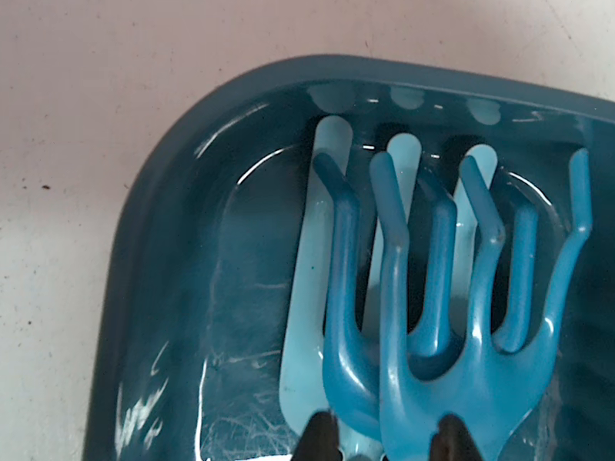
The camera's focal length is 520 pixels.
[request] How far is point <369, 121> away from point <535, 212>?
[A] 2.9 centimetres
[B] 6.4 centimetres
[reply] [B]
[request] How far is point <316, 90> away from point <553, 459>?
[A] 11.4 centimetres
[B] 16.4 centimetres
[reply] [B]
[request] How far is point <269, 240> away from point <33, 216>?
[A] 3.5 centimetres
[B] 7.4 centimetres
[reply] [B]
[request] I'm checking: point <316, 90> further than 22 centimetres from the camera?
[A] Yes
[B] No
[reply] [B]
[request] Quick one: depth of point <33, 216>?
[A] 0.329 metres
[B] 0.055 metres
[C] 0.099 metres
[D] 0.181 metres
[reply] [D]
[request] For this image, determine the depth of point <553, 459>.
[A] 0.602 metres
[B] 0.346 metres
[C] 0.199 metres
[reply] [C]
